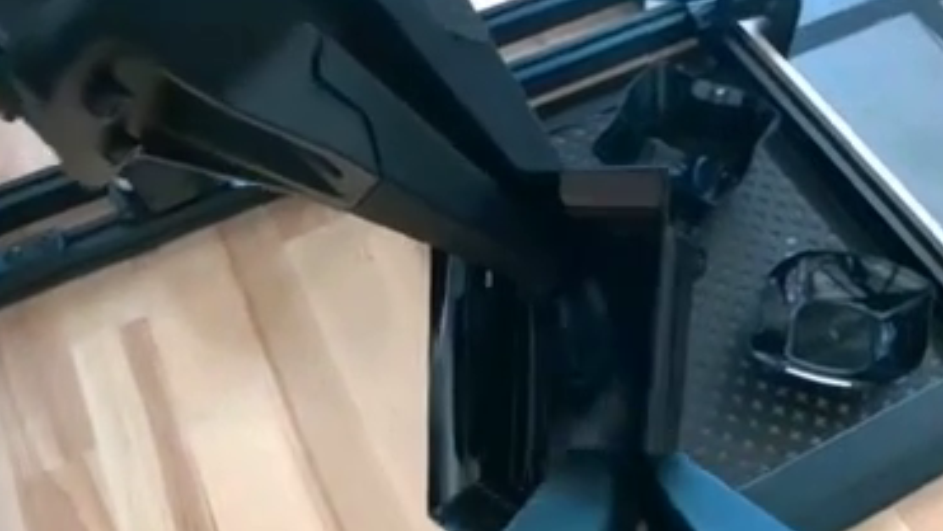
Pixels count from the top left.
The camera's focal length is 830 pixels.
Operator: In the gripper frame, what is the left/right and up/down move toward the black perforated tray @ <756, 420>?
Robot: 9.1 centimeters to the right and 13.3 centimeters down.
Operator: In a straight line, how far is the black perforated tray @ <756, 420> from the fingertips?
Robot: Roughly 34.5 centimeters.
